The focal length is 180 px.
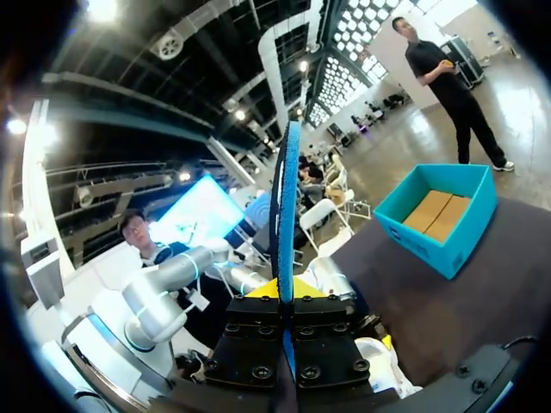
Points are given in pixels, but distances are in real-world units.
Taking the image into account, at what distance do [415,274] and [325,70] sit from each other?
8.974 m

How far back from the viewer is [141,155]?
149.16 inches

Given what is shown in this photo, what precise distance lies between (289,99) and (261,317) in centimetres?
861.4

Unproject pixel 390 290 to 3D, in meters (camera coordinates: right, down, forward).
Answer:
(0.314, 0.241, 0.453)

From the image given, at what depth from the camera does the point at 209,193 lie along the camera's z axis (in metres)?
1.801

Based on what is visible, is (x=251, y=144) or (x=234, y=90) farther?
(x=251, y=144)

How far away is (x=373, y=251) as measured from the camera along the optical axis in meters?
0.667

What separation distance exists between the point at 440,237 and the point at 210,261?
80.0 cm

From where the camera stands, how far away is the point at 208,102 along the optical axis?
4.829 meters

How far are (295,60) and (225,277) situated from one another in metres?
7.470

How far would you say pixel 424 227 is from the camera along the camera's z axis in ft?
1.683

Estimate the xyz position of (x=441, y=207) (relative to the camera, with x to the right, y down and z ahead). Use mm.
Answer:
(561, -14, 488)

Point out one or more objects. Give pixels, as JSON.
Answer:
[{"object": "insole", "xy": [286, 207]}]

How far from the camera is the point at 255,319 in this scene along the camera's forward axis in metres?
0.074

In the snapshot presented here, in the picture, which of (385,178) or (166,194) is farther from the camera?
(166,194)

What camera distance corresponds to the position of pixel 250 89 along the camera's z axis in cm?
542.6

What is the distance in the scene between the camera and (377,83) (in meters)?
5.569

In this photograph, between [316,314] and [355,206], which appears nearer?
[316,314]
